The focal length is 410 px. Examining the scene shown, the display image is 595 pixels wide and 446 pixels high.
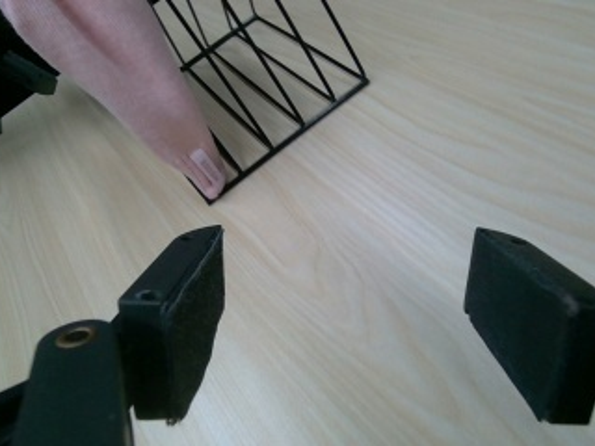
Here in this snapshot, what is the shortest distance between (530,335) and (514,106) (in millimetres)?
238

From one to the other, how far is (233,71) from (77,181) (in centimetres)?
18.2

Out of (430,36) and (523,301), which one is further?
(430,36)

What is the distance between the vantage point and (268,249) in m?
0.270

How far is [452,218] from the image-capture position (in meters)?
0.239

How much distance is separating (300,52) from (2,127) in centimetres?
38.3

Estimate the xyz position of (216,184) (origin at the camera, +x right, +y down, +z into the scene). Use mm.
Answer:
(-59, -28, 297)

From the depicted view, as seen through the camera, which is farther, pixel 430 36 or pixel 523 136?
pixel 430 36

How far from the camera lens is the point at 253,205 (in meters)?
0.295

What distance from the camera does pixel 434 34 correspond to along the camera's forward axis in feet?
1.082

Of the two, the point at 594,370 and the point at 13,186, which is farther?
the point at 13,186

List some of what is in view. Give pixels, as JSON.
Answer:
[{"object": "rack", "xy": [272, 64]}]

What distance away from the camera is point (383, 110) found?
30.3cm

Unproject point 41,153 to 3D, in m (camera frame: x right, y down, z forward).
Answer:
(-0.271, -0.074, 0.432)

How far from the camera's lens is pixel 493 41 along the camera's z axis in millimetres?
303

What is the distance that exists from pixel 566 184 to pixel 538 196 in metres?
0.017

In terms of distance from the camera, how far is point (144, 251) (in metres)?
0.306

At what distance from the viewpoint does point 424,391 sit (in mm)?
196
